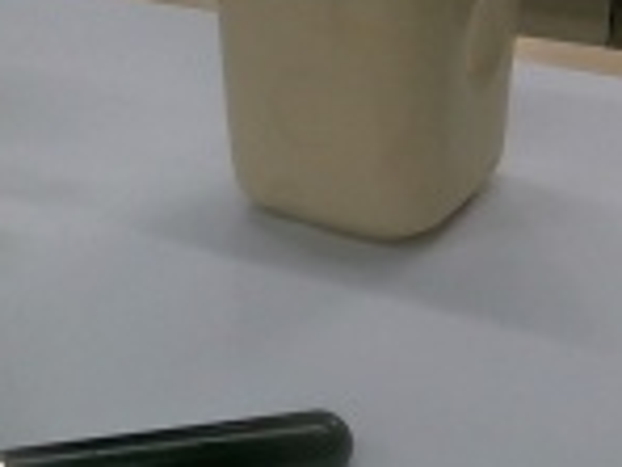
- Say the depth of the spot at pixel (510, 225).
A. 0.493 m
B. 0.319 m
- B
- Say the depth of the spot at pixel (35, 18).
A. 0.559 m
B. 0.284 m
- A
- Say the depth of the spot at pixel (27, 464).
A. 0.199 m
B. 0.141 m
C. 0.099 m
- A
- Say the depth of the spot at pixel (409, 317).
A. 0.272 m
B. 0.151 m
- A
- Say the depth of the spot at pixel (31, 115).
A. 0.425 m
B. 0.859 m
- A
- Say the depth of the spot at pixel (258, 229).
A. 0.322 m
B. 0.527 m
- A
